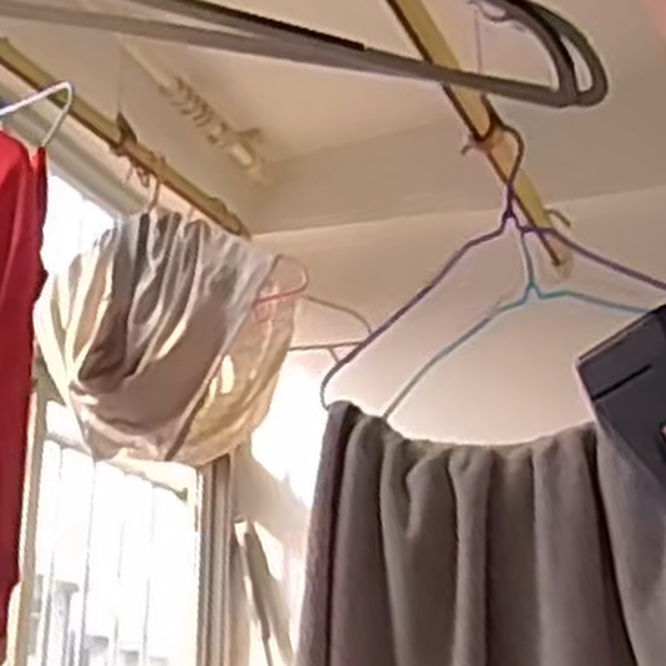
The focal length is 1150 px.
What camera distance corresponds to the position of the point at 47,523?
7.091 feet

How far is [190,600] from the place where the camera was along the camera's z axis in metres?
2.469

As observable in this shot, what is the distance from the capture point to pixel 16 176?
80.4 cm

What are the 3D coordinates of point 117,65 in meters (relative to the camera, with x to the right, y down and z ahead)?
(-0.429, -0.531, 2.248)

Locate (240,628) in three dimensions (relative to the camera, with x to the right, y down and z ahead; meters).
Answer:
(-0.197, 0.623, 2.423)

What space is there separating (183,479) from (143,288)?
4.425 ft

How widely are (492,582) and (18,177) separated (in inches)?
20.95

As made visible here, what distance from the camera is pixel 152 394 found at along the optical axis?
1284 millimetres

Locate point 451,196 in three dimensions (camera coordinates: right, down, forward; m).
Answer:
(0.233, -0.276, 2.389)

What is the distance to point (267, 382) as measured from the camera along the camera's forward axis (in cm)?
145.1

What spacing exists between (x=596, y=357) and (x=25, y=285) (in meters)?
0.559

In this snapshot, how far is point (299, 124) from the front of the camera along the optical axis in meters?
2.454

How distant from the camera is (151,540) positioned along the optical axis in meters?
2.460

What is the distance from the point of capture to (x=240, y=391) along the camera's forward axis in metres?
1.438

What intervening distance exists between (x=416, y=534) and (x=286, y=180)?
1568 millimetres

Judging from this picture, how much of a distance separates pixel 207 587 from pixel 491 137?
1570 millimetres

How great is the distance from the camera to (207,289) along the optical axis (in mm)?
1295
